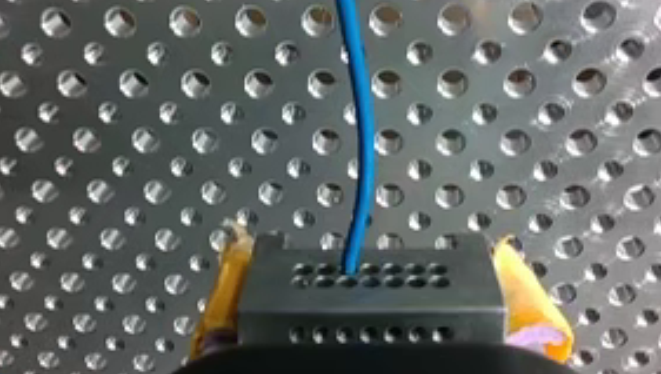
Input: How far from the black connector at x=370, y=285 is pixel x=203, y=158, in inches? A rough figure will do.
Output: 5 inches
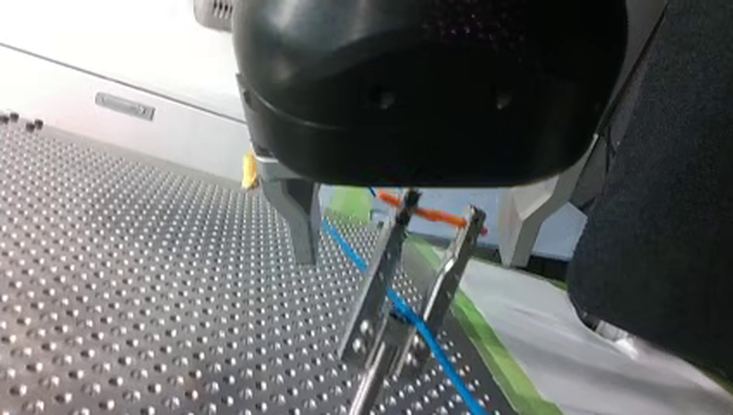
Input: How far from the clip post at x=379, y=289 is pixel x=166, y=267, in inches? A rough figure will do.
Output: 12 inches
